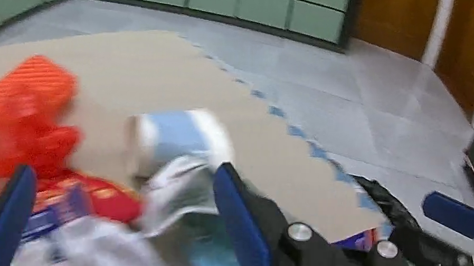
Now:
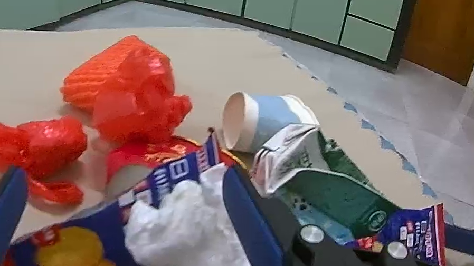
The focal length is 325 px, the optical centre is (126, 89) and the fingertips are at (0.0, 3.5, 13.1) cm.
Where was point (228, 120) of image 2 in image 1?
[132, 142]
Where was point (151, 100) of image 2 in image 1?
[27, 141]
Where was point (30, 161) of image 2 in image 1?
out of view
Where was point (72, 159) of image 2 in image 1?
out of view
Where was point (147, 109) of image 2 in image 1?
[24, 150]
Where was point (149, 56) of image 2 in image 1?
[25, 93]
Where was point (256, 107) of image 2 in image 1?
[156, 131]
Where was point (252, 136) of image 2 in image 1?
[151, 162]
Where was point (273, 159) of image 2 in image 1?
[159, 197]
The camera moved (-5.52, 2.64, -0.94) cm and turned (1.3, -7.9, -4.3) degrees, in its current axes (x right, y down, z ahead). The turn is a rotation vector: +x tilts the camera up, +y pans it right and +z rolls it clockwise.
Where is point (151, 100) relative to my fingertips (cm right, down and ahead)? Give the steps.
In image 1: (27, 141)
Lens distortion: small
Corrected for the turn = (27, 141) rotated by (-1.3, 7.9, 4.3) degrees = (70, 141)
Shift in x = 70 - 151 = -81 px
Pixels from centre = 70 - 126 = -56 px
Depth = (focal length * move right - pixels from centre * move ahead) / shift = (325 * (-5.52) - (-56) * (-0.94)) / (-81) = (-1794 - 52.64) / (-81) = -1846.64 / (-81) = 22.8 cm
Right of the camera = (x - centre x) * depth / focal length = (151 - 126) * 22.8 / 325 = 1.8 cm
Down from the camera = (y - centre y) * depth / focal length = (100 - 89) * 22.8 / 325 = 0.8 cm
From the fingertips = (right, down, depth) - fingertips = (1.8, 0.8, 22.8) - (0.0, 3.5, 13.1) = (1.8, -2.7, 9.7) cm
Between the fingers? no
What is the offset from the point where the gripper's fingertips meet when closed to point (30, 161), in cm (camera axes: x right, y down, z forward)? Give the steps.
In image 1: out of view, so can't triangulate
Depth ~ 22.1 cm
Right of the camera ~ -6.9 cm
Down from the camera ~ 5.2 cm
From the fingertips = (right, down, depth) - fingertips = (-6.9, 5.2, 22.1) - (0.0, 3.5, 13.1) = (-6.9, 1.7, 9.0) cm
Between the fingers? no
